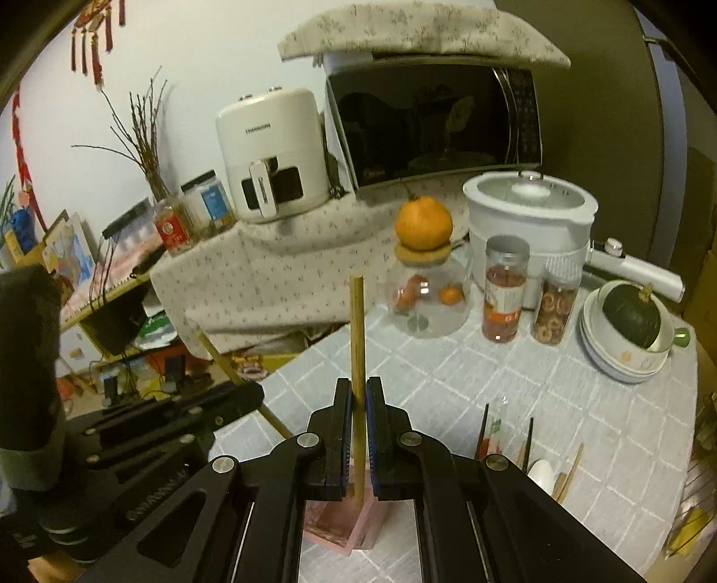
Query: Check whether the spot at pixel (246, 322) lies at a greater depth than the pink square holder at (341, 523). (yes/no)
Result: yes
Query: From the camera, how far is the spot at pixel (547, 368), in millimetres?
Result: ~312mm
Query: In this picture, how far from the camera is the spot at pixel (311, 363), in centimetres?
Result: ~42.2cm
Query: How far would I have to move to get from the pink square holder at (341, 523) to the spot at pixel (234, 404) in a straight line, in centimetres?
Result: ~20.0cm
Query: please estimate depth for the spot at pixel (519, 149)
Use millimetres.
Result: ~445mm
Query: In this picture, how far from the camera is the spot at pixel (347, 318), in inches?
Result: ~25.2in
